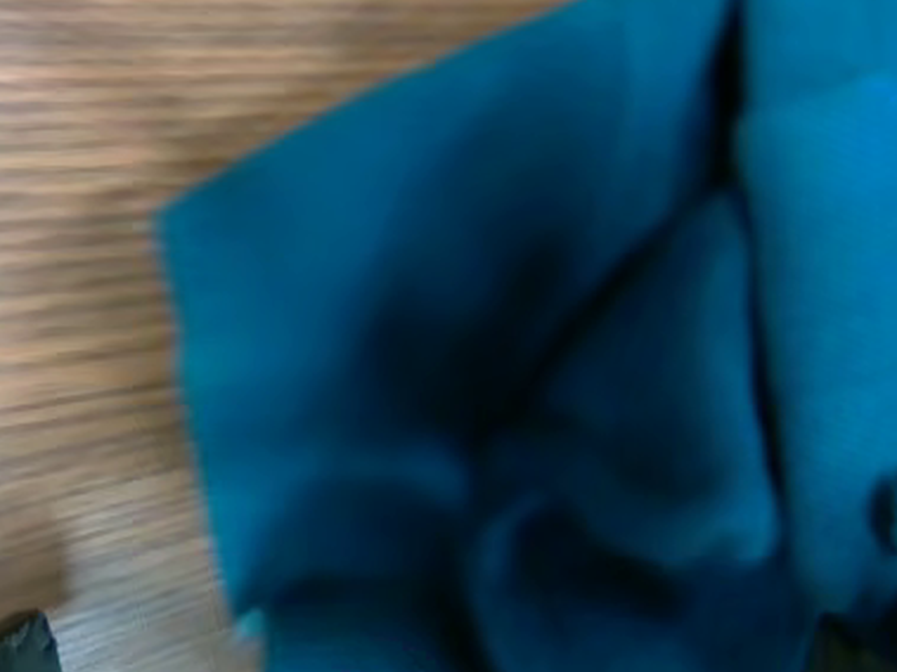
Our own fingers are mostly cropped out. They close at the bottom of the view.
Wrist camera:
lateral correction for the deep-blue garment at (689, 308): 37 mm right
end effector advance needed to reach the deep-blue garment at (689, 308): 31 mm
hand-cam up/down offset from the tool axis to the deep-blue garment at (689, 308): 33 mm up
